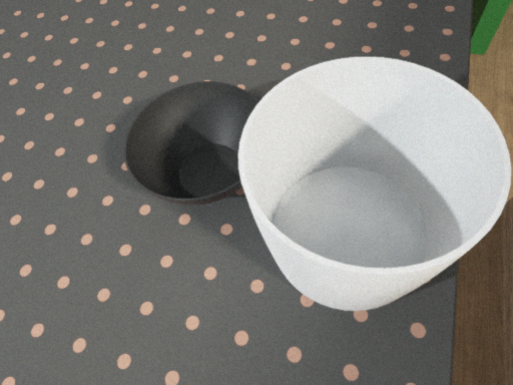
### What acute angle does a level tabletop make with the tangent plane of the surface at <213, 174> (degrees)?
0°

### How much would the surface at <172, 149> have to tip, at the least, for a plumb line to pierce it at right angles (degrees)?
53°

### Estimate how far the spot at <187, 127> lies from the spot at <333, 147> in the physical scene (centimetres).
12 cm

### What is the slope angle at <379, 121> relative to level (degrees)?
86°

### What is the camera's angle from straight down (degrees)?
30°

